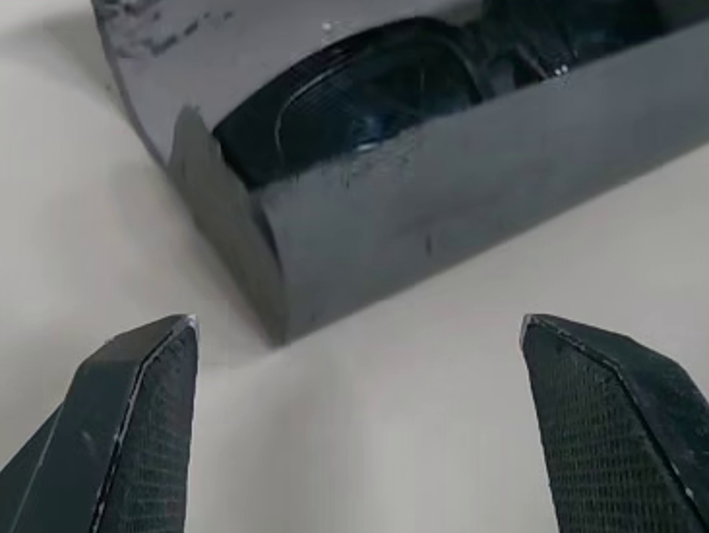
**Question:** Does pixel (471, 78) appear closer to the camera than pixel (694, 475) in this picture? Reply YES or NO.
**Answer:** NO

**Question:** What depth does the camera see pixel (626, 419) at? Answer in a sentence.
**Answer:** The z-distance from the camera to pixel (626, 419) is 75 millimetres.

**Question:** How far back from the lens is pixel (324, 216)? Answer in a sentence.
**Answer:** The estimated depth of pixel (324, 216) from the camera is 140 millimetres.

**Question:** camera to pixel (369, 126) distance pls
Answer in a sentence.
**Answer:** The depth of pixel (369, 126) is 164 millimetres.

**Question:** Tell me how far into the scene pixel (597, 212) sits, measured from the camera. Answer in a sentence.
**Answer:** Seen from the camera, pixel (597, 212) lies at a depth of 197 millimetres.

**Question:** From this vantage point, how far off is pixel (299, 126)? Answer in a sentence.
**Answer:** The depth of pixel (299, 126) is 162 millimetres.

